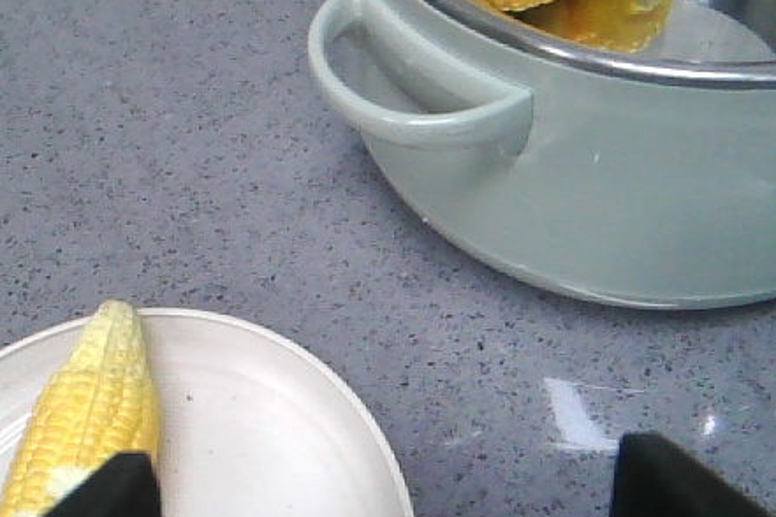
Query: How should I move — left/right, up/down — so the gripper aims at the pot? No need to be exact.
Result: right: 0.10 m and up: 0.02 m
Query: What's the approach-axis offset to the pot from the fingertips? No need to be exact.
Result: about 0.13 m
